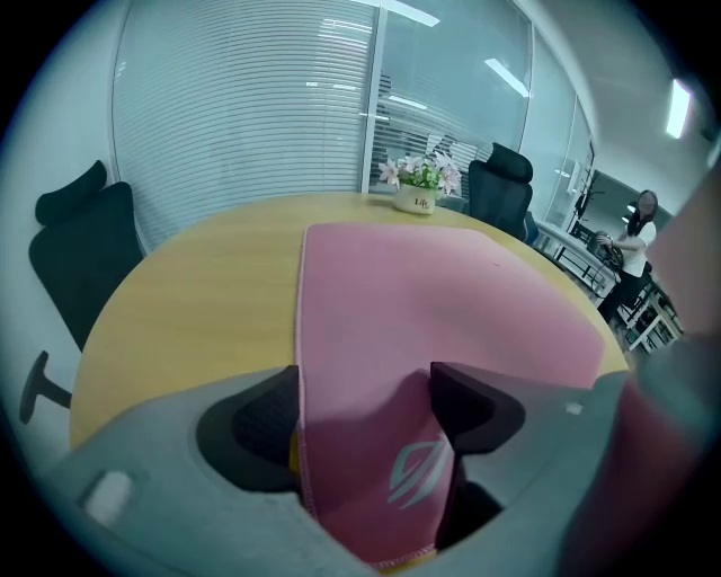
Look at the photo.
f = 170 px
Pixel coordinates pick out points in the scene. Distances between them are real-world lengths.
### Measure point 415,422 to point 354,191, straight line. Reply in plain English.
A straight line from point 415,422 to point 354,191 would be 0.795m long.

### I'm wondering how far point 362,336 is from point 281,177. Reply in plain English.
Measured in 3D, the distance from point 281,177 to point 362,336 is 0.697m.

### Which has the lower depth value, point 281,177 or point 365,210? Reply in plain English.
Out of point 281,177 and point 365,210, closest to the camera is point 365,210.

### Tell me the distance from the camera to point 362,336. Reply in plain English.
Point 362,336 lies at roughly 0.131m from the camera.

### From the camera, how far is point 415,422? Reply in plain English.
The depth of point 415,422 is 0.083m.

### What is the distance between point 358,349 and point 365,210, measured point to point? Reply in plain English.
A straight line from point 358,349 to point 365,210 would be 0.416m long.

